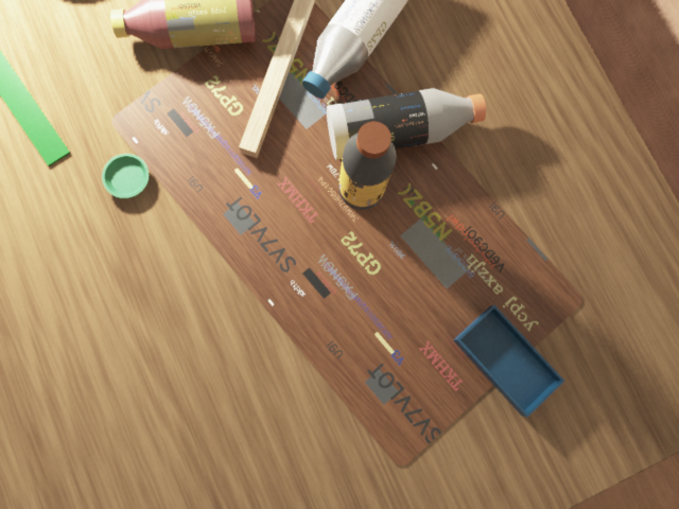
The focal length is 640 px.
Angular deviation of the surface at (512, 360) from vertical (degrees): 90
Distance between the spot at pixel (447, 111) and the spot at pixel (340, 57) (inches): 5.2
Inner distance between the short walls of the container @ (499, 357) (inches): 4.0
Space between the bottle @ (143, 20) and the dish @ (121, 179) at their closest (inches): 4.9
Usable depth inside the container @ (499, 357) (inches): 0.7
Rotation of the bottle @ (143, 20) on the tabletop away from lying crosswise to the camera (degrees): 6
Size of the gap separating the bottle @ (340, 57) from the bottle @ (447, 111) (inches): 0.5
